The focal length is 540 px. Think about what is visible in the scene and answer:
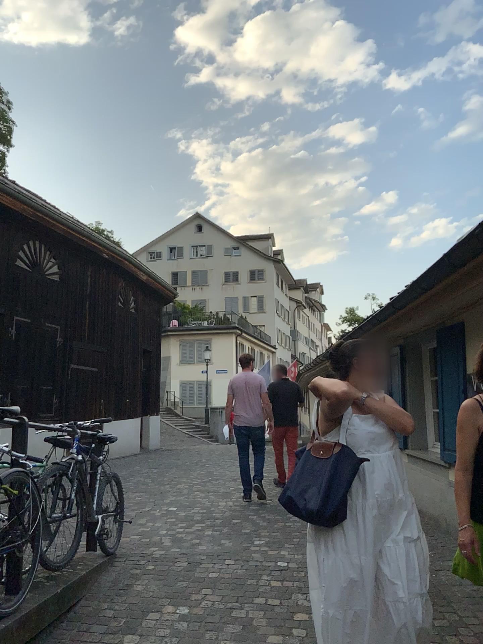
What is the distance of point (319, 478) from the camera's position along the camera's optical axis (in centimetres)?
230

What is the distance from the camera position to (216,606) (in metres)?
3.52

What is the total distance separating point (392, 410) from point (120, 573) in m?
2.72

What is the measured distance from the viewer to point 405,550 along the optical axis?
7.55ft

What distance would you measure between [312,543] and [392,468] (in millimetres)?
483

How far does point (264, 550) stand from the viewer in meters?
4.53

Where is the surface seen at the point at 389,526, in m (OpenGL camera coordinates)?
(0.64, -0.89, -2.33)

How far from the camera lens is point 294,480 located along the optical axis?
7.90 feet

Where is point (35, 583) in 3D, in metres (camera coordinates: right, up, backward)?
(-1.22, -1.55, -3.16)

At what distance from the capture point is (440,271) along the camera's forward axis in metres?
4.22

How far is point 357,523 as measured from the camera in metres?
2.27

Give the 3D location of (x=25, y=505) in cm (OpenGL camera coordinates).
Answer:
(-121, -103, -298)

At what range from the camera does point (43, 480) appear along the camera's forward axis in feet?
11.0

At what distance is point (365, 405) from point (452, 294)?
8.43 feet

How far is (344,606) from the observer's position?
2.23 meters
